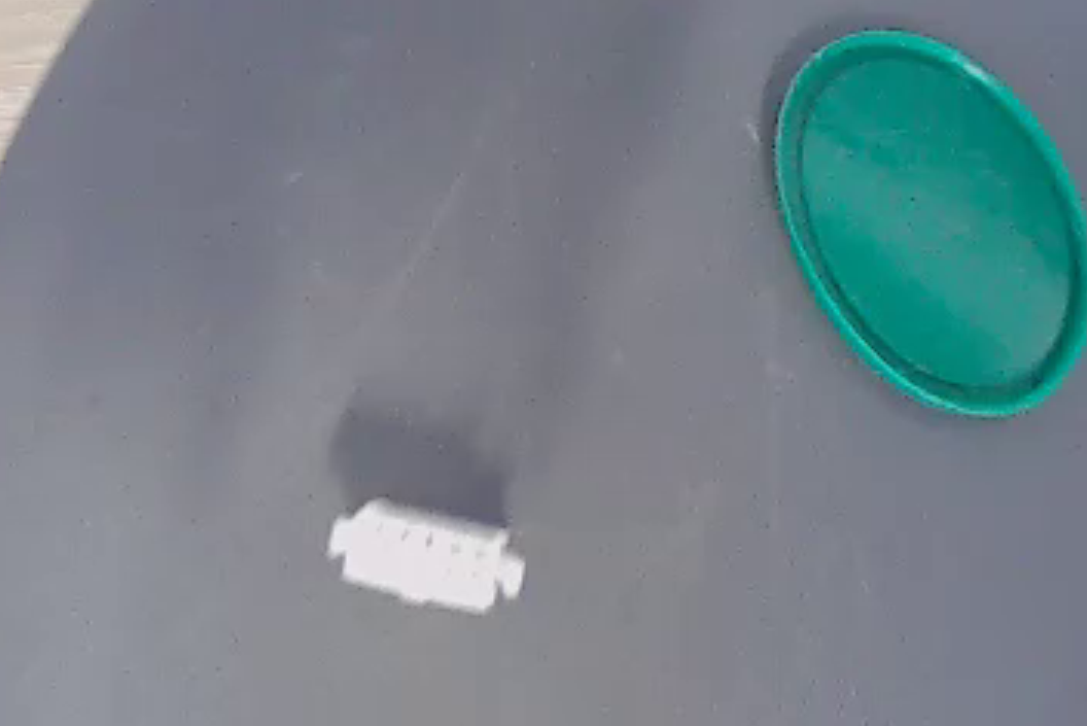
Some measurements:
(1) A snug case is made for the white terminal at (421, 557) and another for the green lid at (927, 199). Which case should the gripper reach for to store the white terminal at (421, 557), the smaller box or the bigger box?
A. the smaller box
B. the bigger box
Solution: A
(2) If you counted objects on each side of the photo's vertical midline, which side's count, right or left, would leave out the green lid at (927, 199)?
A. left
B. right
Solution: A
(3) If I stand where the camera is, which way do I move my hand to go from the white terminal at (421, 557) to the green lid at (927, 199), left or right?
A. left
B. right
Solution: B
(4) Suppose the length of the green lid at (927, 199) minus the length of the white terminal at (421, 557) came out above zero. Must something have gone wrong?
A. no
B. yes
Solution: A
